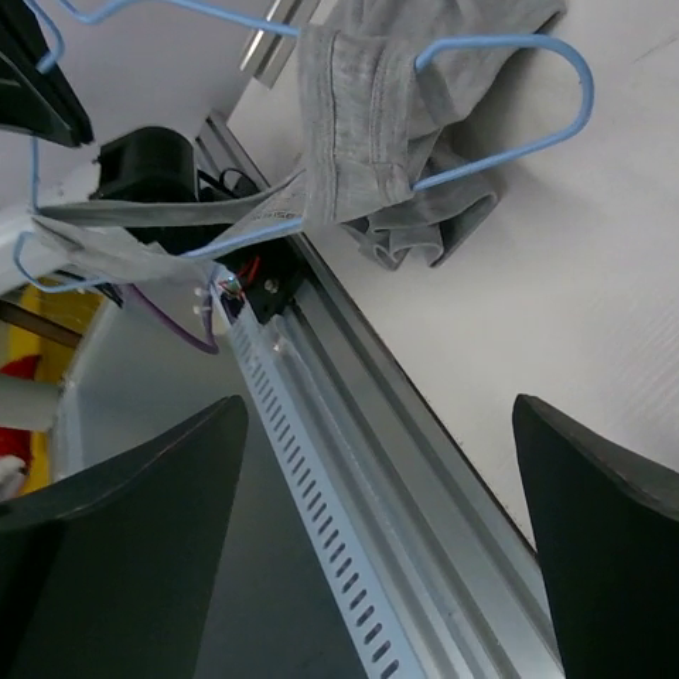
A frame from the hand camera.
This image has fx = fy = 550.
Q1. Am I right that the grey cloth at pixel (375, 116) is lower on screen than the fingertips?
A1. no

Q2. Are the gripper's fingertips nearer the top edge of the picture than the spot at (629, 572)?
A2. yes

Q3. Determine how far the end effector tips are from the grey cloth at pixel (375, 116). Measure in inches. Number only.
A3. 5.2

